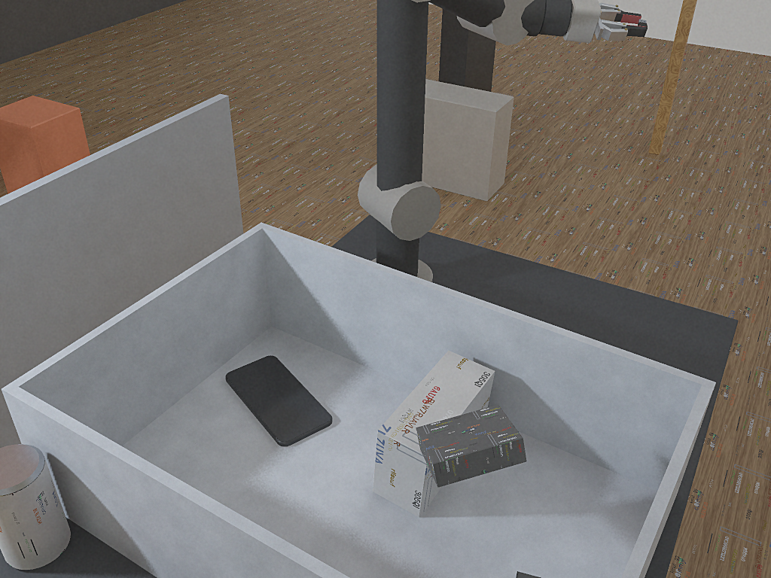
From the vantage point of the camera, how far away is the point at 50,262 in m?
1.177

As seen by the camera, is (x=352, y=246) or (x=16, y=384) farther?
(x=352, y=246)

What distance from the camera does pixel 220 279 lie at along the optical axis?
97.4 centimetres

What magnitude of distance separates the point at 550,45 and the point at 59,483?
420.3 cm

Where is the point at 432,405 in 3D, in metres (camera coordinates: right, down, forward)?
(0.052, 0.128, 0.830)

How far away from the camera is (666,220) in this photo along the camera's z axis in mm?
2713

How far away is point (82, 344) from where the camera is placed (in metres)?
0.807

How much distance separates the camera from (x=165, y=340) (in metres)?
0.918

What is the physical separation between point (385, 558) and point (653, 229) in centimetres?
215.4

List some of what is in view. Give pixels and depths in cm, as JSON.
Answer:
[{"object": "can", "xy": [29, 509], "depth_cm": 72.8}]

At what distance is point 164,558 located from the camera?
2.403 feet

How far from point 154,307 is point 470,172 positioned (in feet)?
6.692

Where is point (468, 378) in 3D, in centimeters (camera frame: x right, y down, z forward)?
(9.6, 10.3, 86.9)

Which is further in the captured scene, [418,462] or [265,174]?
[265,174]

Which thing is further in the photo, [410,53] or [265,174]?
[265,174]

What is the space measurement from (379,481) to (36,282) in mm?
667

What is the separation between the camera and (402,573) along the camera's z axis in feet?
2.532

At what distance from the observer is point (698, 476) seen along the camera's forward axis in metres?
1.728
